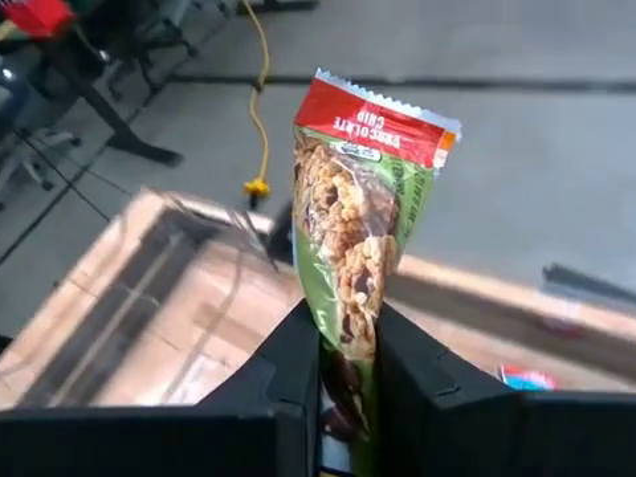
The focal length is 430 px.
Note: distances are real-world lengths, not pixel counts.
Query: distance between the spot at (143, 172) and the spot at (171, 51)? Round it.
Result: 1.43m
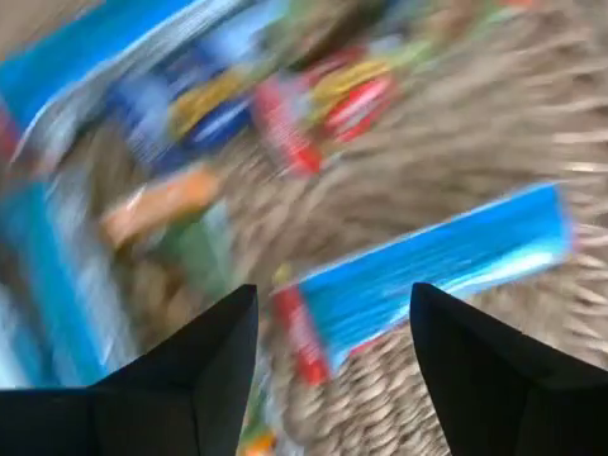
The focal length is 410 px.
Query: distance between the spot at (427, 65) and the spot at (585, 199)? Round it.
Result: 0.09m
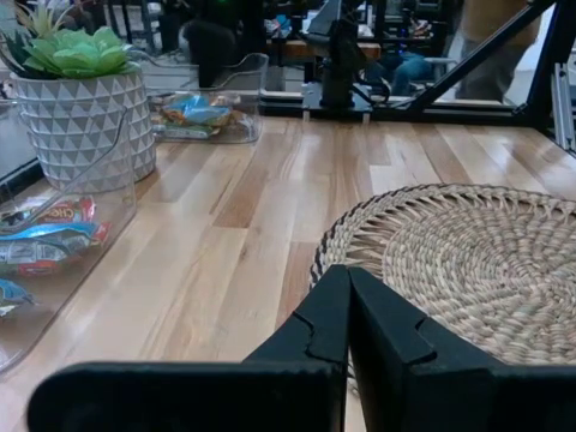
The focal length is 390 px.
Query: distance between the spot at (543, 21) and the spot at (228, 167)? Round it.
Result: 0.58m
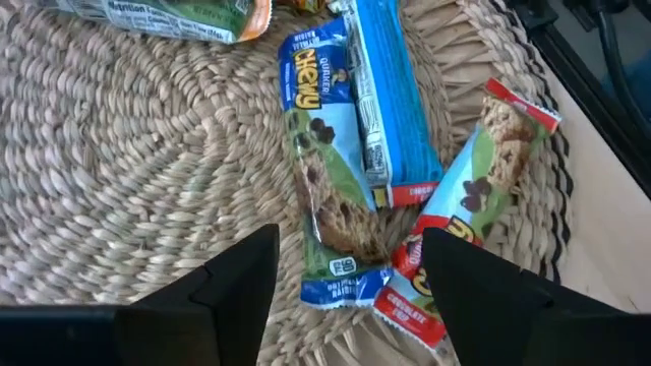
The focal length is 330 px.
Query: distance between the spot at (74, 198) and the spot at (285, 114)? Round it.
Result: 0.11m
